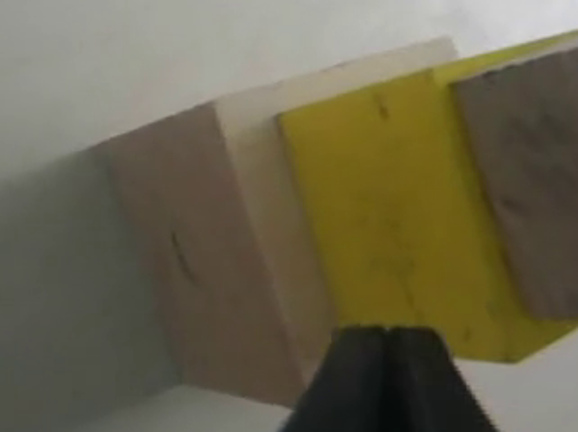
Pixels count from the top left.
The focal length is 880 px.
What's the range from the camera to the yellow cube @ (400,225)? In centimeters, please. 19cm from the camera.
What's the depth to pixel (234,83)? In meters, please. The depth is 0.30m.
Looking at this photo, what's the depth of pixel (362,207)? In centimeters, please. Roughly 20cm.
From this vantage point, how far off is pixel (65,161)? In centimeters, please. Depth: 27cm.
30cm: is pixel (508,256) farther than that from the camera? No
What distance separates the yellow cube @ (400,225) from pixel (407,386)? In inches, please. Estimated: 4in.
